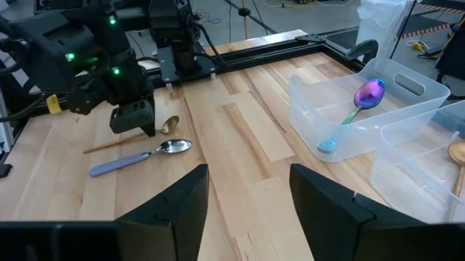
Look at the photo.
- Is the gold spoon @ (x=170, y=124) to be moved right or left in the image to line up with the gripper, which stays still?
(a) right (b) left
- a
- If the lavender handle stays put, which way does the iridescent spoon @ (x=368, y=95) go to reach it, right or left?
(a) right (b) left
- b
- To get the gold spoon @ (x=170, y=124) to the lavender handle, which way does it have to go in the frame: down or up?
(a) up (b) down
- b
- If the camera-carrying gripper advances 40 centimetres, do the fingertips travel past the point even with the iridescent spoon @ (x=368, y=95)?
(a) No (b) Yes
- b
